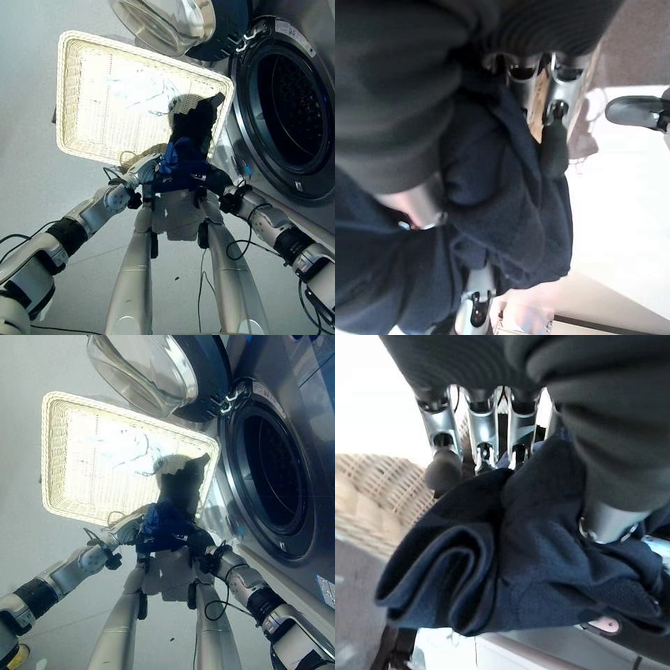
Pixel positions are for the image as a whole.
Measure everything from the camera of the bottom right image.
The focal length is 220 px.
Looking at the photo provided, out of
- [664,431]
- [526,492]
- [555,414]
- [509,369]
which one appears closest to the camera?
[664,431]

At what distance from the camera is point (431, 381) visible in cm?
9.2

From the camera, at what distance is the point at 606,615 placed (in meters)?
0.108

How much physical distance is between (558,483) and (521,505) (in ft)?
0.065

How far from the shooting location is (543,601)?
0.325 feet

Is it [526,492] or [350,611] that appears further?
[350,611]

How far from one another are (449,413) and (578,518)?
0.299ft

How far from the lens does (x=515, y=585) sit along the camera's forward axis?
0.095 metres

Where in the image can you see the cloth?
[528,565]

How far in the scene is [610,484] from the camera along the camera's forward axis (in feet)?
0.247

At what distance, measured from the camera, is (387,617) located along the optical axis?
8.6 centimetres

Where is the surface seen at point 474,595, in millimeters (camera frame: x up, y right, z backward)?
(-41, -12, -93)

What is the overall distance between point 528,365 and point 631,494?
51mm

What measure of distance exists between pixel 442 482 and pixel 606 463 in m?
0.084

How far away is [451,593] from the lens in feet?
0.302

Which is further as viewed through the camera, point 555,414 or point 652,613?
point 555,414

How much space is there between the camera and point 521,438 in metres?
0.159

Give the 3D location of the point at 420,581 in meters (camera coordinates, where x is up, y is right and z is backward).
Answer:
(-0.032, -0.034, -0.086)
